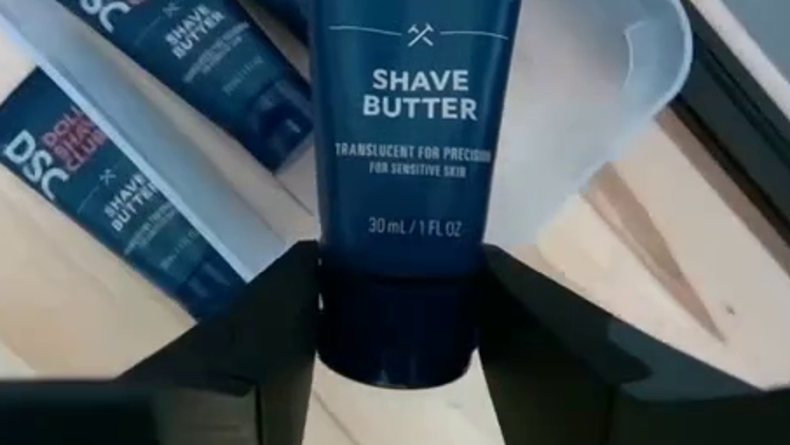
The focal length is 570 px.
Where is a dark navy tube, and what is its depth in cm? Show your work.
Location: (37, 133)
Edges: (88, 231), (144, 176)
Span in the image = √((144 − 88)² + (231 − 176)²) = 78 px
Physical span ≈ 2.5 cm
Distance from the camera = focal length × physical span / span in the image = 570 × 2.5 / 78 = 18.3 cm
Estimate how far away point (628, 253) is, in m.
0.212
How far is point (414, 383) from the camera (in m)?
0.090
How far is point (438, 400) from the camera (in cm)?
20.3
